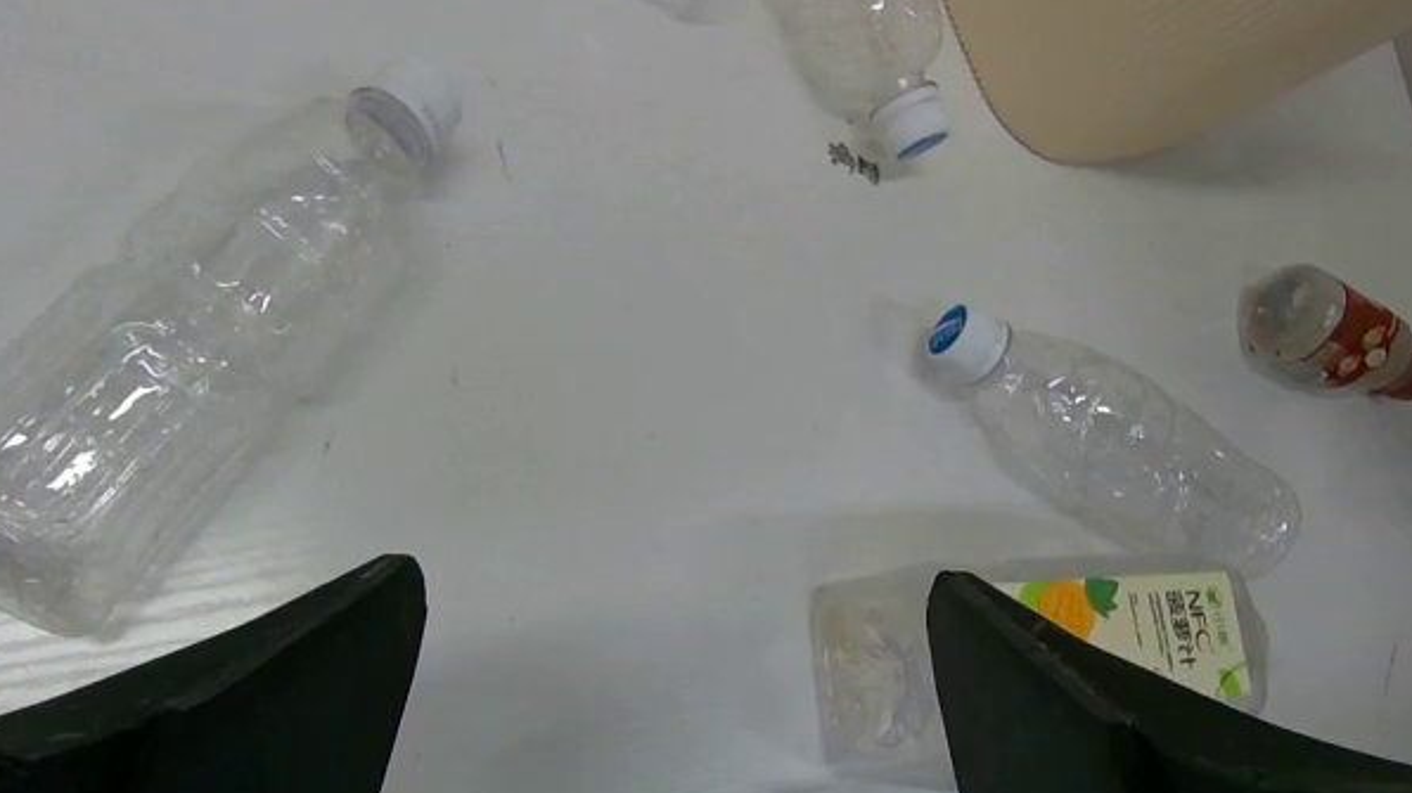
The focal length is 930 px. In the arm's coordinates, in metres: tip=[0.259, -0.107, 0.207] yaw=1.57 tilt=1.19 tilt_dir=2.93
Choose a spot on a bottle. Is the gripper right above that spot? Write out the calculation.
Bottle: pixel (100, 439)
Spot straight below the gripper: (436, 654)
Error right in the image ≈ -0.107 m
Error up in the image ≈ 0.061 m
Image right, in the arm's axes = (cos(yaw), sin(yaw)) = (cos(1.57), sin(1.57)) = (0.001, 1.000)
Image up, in the arm's axes = (-sin(yaw), cos(yaw)) = (-1.000, 0.001)
Move = error right × image right + error up × image up = -0.107 × (0.001, 1.000) + 0.061 × (-1.000, 0.001) = (-0.061, -0.107) m
Target = tip + move = (0.259, -0.107) + (-0.061, -0.107) = (0.198, -0.214) m
Length of the move = √((-0.061)² + (-0.107)²) = 0.123 m
Lined up (within 0.02 m)? 0.123 ≥ 0.02, so no
